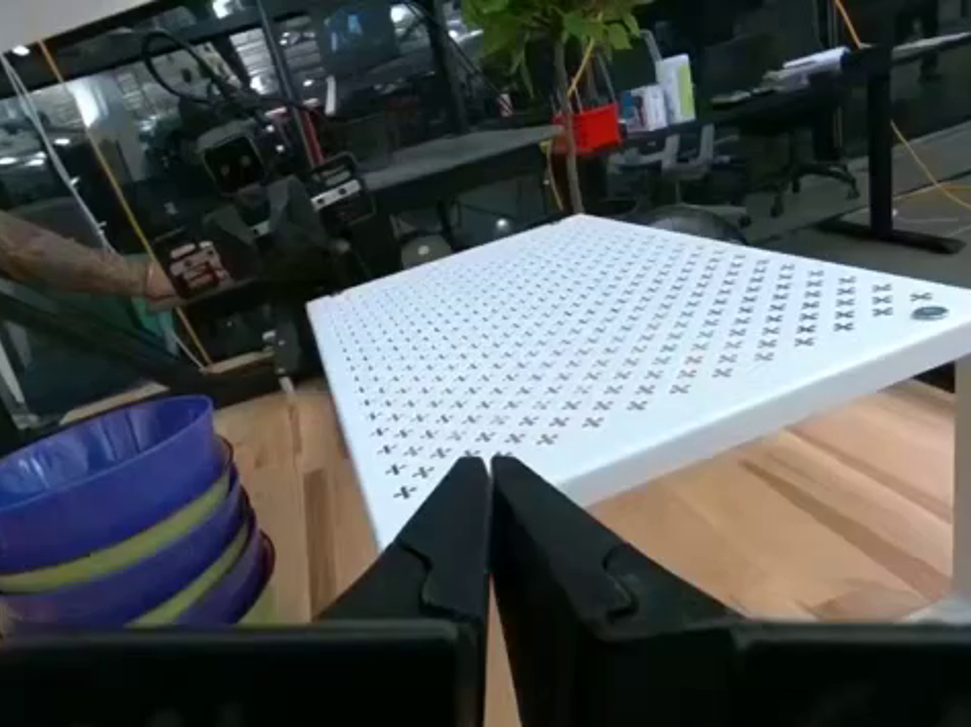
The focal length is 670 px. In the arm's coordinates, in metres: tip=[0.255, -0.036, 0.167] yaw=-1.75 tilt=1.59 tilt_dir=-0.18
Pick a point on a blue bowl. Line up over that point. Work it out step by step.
Blue bowl: pixel (138, 586)
Spot straight below the gripper: (552, 688)
Offset right in the picture ≈ -0.153 m
Offset up in the picture ≈ 0.122 m
Picture right, in the arm's axes = (cos(yaw), sin(yaw)) = (cos(-1.75), sin(-1.75)) = (-0.178, -0.984)
Picture up, in the arm's axes = (-sin(yaw), cos(yaw)) = (0.984, -0.178)
Move = offset right × picture right + offset up × picture up = -0.153 × (-0.178, -0.984) + 0.122 × (0.984, -0.178) = (0.147, 0.129) m
Goal = tip + move = (0.255, -0.036) + (0.147, 0.129) = (0.402, 0.093) m
Length of the move = √(0.147² + 0.129²) = 0.196 m
Lined up before the move (within 0.02 m)? 0.196 ≥ 0.02, so no
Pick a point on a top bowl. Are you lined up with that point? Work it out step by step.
Top bowl: pixel (70, 494)
Spot straight below the gripper: (552, 688)
Offset right in the picture ≈ -0.162 m
Offset up in the picture ≈ 0.123 m
Picture right, in the arm's axes = (cos(yaw), sin(yaw)) = (cos(-1.75), sin(-1.75)) = (-0.178, -0.984)
Picture up, in the arm's axes = (-sin(yaw), cos(yaw)) = (0.984, -0.178)
Move = offset right × picture right + offset up × picture up = -0.162 × (-0.178, -0.984) + 0.123 × (0.984, -0.178) = (0.150, 0.138) m
Goal = tip + move = (0.255, -0.036) + (0.150, 0.138) = (0.405, 0.102) m
Length of the move = √(0.150² + 0.138²) = 0.204 m
Lined up (within 0.02 m)? 0.204 ≥ 0.02, so no
